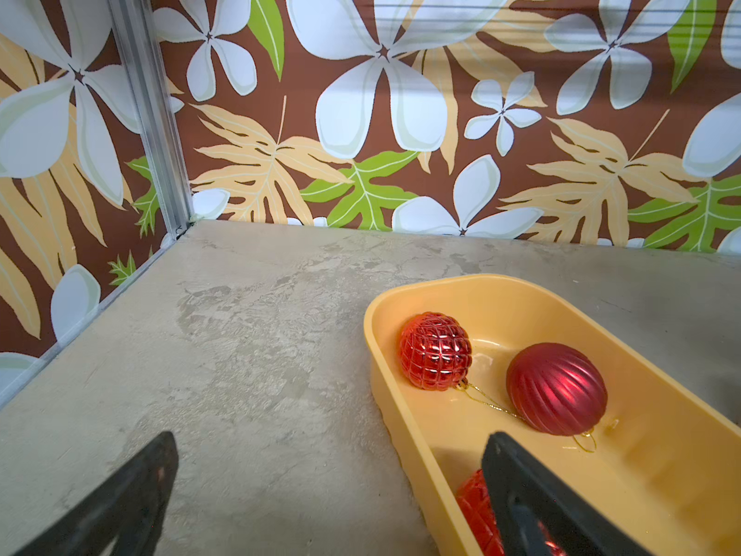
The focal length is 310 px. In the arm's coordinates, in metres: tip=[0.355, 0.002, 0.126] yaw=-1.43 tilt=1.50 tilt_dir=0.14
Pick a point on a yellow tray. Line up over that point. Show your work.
Yellow tray: pixel (681, 479)
Going straight down, the gripper lands: below the image
Error right in the image ≈ 0.205 m
Error up in the image ≈ 0.041 m
Image right, in the arm's axes = (cos(yaw), sin(yaw)) = (cos(-1.43), sin(-1.43)) = (0.140, -0.990)
Image up, in the arm's axes = (-sin(yaw), cos(yaw)) = (0.990, 0.140)
Move = error right × image right + error up × image up = 0.205 × (0.140, -0.990) + 0.041 × (0.990, 0.140) = (0.069, -0.197) m
Goal = tip + move = (0.355, 0.002) + (0.069, -0.197) = (0.424, -0.195) m
Distance to move = √(0.069² + (-0.197)²) = 0.209 m
Lined up to begin with (within 0.02 m)? 0.209 ≥ 0.02, so no
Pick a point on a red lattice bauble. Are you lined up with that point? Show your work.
Red lattice bauble: pixel (434, 342)
Going straight down, the gripper lands: below the image
Error right in the image ≈ 0.080 m
Error up in the image ≈ 0.120 m
Image right, in the arm's axes = (cos(yaw), sin(yaw)) = (cos(-1.43), sin(-1.43)) = (0.140, -0.990)
Image up, in the arm's axes = (-sin(yaw), cos(yaw)) = (0.990, 0.140)
Move = error right × image right + error up × image up = 0.080 × (0.140, -0.990) + 0.120 × (0.990, 0.140) = (0.130, -0.062) m
Goal = tip + move = (0.355, 0.002) + (0.130, -0.062) = (0.485, -0.060) m
Distance to move = √(0.130² + (-0.062)²) = 0.144 m
Lined up (within 0.02 m)? 0.144 ≥ 0.02, so no
